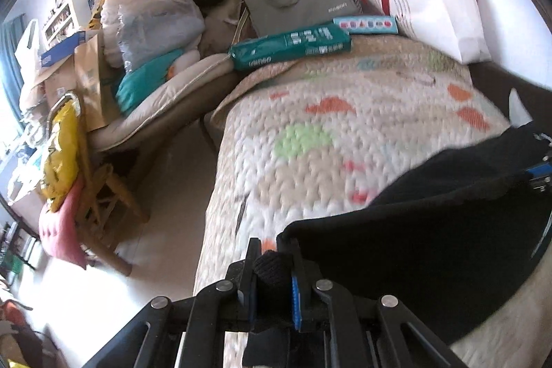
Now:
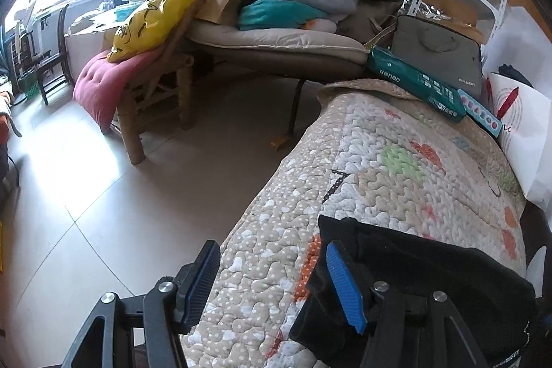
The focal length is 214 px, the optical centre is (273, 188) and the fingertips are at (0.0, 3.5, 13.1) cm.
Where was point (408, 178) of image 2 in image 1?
[311, 150]
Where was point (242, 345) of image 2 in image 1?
out of view
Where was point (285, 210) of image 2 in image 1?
[215, 259]
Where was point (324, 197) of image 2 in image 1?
[235, 230]
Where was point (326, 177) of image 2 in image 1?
[232, 210]
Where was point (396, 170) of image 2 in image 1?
[295, 153]
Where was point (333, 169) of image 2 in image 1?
[235, 198]
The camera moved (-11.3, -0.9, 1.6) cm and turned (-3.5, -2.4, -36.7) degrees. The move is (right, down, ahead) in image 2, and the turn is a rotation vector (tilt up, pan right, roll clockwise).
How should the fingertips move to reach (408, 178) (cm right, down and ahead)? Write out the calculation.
In image 1: (311, 150)
Lens distortion: too large to triangulate
Depth ≈ 28.2 cm
Right of the camera ≈ 20.7 cm
Down from the camera ≈ -1.5 cm
From the fingertips = (right, down, depth) - fingertips = (20.7, -1.5, 28.2) - (0.0, 3.5, 13.1) = (20.7, -5.0, 15.1) cm
Would the fingertips close on that exact spot? no
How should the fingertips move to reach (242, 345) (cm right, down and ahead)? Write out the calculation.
In image 1: out of view, so can't triangulate
Depth ≈ 13.9 cm
Right of the camera ≈ -2.6 cm
Down from the camera ≈ 12.9 cm
From the fingertips = (right, down, depth) - fingertips = (-2.6, 12.9, 13.9) - (0.0, 3.5, 13.1) = (-2.6, 9.4, 0.8) cm
Would the fingertips close on that exact spot? no
